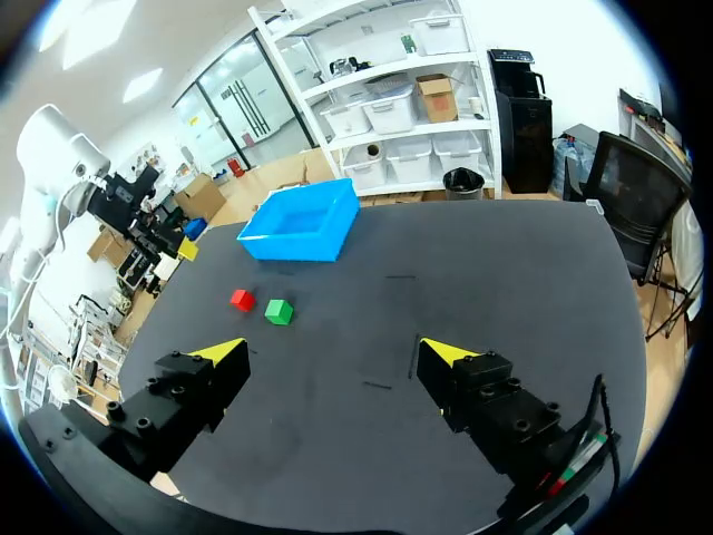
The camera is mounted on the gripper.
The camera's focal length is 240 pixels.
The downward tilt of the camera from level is 45°.
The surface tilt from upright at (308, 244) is 3°.
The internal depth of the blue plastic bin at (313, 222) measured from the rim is 6.9 cm.
